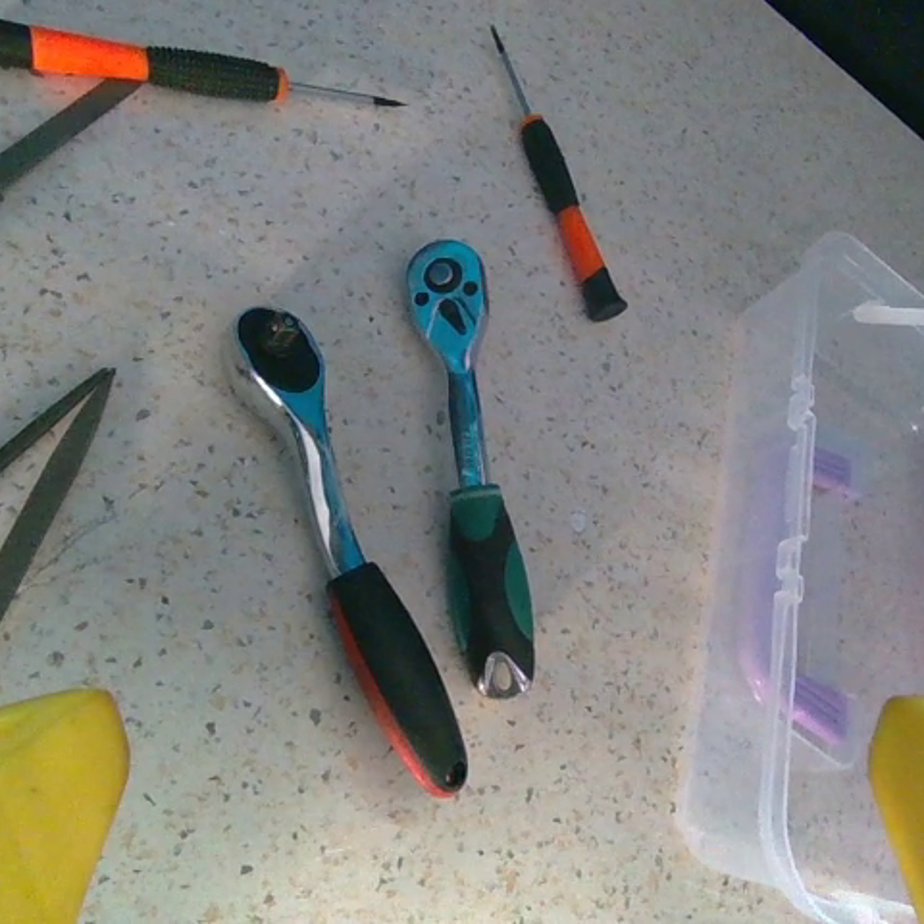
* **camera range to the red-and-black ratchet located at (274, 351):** 21.5 centimeters
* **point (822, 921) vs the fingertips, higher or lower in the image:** lower
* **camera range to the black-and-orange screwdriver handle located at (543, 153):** 31.6 centimeters
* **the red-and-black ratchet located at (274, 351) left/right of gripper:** left
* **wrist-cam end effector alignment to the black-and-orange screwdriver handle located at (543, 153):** right by 1.8 centimeters and up by 4.5 centimeters
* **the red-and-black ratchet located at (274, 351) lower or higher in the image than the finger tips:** higher
